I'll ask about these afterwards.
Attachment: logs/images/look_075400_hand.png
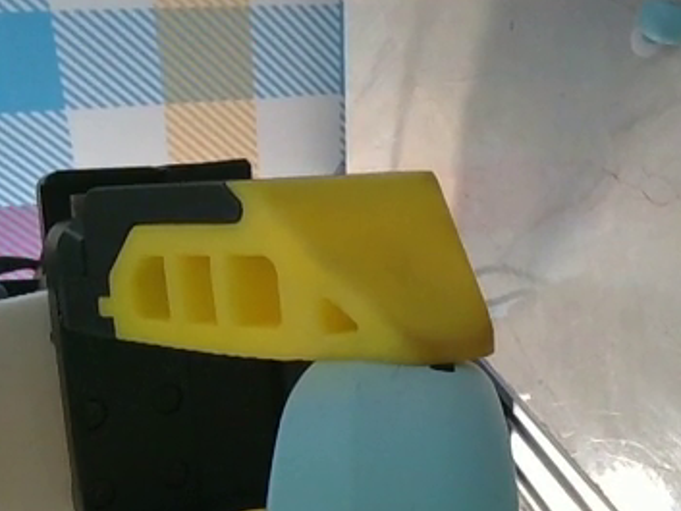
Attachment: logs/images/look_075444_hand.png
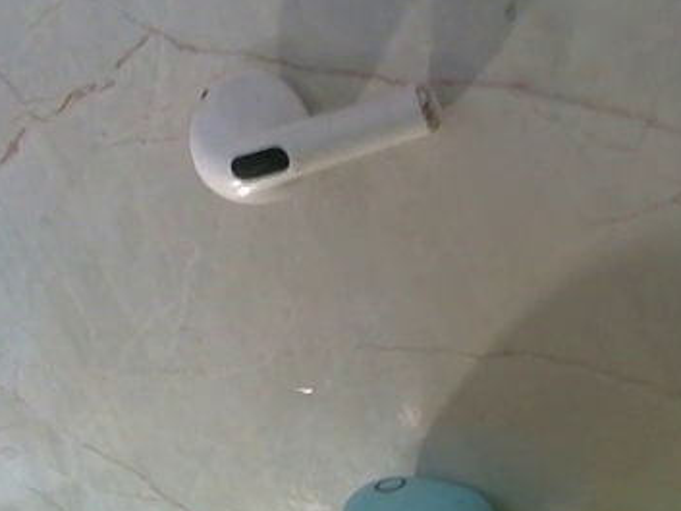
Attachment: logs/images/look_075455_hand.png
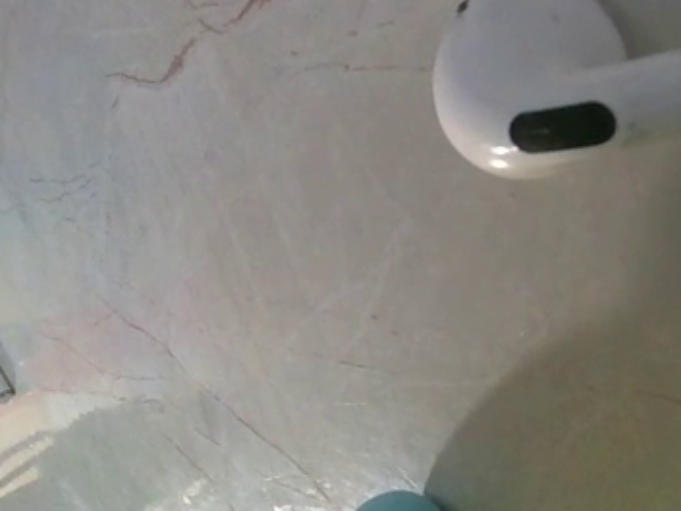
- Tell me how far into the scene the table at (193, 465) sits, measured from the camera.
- 0.152 m
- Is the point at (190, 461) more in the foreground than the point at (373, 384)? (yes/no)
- No
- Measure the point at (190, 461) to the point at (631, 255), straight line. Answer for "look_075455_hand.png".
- 0.112 m
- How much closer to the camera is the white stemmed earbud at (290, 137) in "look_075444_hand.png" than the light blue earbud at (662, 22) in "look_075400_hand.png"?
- 0.174 m
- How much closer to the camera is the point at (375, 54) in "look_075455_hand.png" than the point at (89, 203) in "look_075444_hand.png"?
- 0.049 m
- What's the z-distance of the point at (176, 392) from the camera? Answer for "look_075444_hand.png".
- 0.131 m
